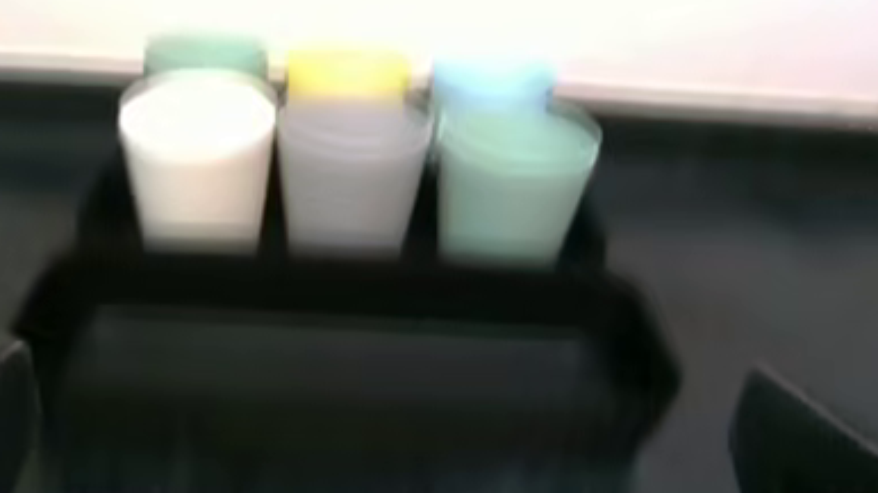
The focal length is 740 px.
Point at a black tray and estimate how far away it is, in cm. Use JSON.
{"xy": [105, 214], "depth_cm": 39.1}
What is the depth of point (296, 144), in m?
0.334
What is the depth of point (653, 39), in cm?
48.9
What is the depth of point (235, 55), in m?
0.444
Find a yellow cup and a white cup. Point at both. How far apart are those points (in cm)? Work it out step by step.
Yellow cup: pixel (328, 73), depth ≈ 42.8 cm
White cup: pixel (196, 114), depth ≈ 36.1 cm
Offset in the image plane ≈ 6.9 cm
Depth offset = 42.8 - 36.1 = 6.7 cm
Straight-line distance = √(offset in the image plane² + depth offset²) = √(6.9² + 6.7²) = 9.6 cm
